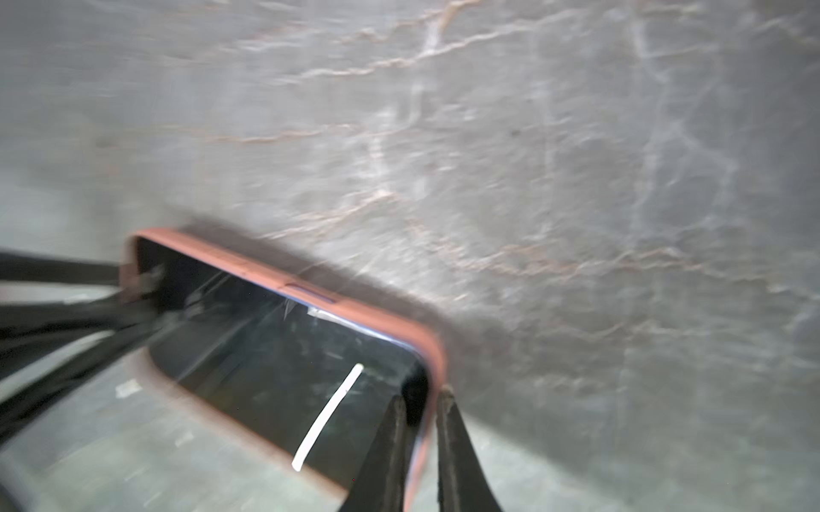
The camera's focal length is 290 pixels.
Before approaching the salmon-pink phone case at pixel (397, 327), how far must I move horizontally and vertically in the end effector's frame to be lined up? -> left by 0.006 metres, up by 0.024 metres
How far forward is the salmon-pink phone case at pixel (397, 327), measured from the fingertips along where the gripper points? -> 0.009 metres
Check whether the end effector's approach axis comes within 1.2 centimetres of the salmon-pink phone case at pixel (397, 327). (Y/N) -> N
